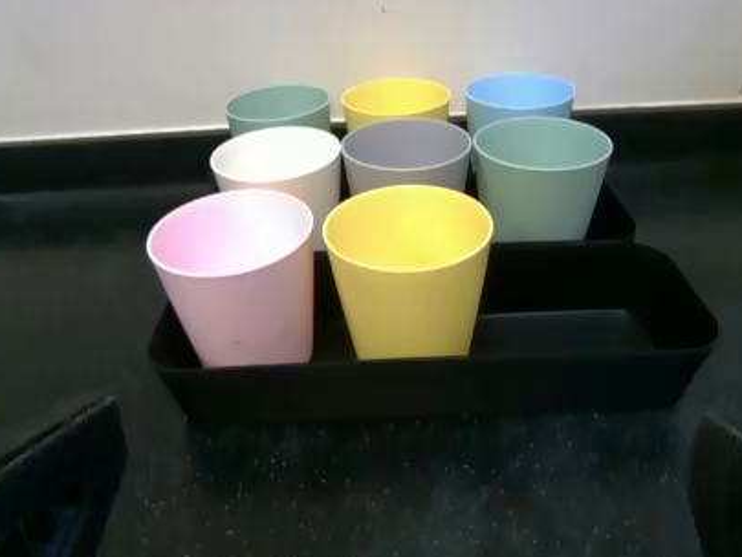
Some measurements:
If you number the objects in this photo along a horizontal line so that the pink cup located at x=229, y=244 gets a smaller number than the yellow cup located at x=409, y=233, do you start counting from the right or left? left
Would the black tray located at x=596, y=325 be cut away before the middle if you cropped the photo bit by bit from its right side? yes
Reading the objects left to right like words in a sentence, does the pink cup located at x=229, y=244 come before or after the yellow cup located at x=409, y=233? before
